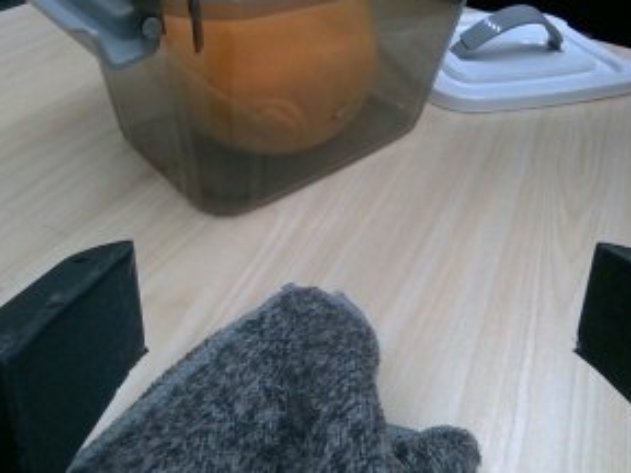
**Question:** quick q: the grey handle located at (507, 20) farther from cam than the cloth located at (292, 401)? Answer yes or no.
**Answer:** yes

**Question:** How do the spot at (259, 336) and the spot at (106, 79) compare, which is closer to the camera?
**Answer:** It looks like the spot at (259, 336) is nearer.

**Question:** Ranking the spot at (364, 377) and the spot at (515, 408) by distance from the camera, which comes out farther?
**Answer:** Farther: the spot at (515, 408)

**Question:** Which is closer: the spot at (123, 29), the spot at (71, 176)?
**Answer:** the spot at (123, 29)

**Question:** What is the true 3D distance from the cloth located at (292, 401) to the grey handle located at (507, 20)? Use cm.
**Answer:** About 40.1cm.

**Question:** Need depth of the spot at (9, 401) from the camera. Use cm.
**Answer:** Roughly 5.7cm from the viewpoint.

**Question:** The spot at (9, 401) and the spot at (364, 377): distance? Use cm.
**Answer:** Estimated: 13.0cm.

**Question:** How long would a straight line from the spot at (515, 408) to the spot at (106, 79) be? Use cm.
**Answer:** Approximately 28.6cm.

